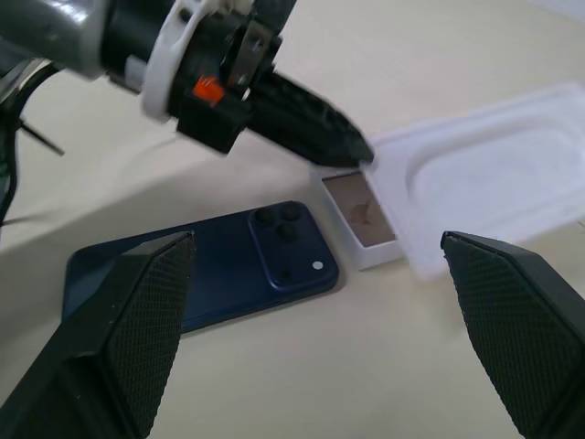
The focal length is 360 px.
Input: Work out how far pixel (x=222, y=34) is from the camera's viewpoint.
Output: 155 millimeters.
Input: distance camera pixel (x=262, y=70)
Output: 171 millimeters.
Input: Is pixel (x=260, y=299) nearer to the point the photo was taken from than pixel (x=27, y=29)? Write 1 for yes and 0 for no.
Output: 0
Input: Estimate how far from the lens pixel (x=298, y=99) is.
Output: 185 millimeters.
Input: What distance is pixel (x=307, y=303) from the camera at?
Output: 205 millimeters.
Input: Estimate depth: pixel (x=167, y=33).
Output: 149 millimeters.
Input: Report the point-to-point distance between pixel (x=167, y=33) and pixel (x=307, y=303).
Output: 150 millimeters.
